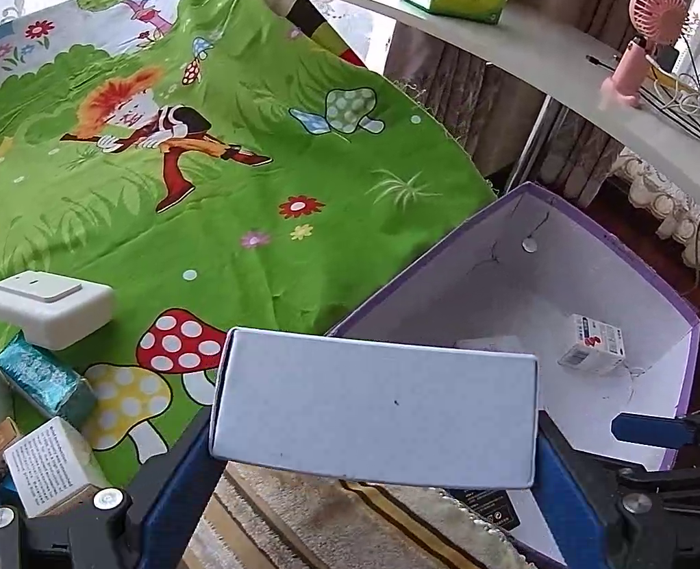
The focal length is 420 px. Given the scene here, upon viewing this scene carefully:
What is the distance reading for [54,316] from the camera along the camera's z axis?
7.47 inches

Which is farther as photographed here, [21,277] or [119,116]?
[119,116]

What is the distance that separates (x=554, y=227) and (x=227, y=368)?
0.403 m

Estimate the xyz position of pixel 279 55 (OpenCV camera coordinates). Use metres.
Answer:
(-0.078, -0.248, 0.406)

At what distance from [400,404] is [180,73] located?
1.578ft

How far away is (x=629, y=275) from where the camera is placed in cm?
36.8

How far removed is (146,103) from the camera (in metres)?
0.417

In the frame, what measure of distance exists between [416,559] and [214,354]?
0.556ft

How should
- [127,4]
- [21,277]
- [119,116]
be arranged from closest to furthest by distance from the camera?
[21,277]
[119,116]
[127,4]

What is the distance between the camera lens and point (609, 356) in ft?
1.220

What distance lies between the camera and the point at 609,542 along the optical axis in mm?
56

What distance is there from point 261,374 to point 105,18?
2.068 feet

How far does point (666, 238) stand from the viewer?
128.1 centimetres

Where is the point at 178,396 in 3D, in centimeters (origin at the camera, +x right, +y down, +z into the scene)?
(-10.0, 6.4, 22.4)

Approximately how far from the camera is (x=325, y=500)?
5.54 inches

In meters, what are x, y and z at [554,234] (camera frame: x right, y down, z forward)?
(0.220, -0.056, 0.416)

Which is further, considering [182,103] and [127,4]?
[127,4]

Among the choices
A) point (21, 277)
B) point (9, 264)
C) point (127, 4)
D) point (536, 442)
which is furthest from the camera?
point (127, 4)

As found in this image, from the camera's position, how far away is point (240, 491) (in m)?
0.141

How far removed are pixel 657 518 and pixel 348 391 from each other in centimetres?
7.8

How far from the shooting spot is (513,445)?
0.092 metres

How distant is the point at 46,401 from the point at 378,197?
287mm

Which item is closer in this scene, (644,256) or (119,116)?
(119,116)
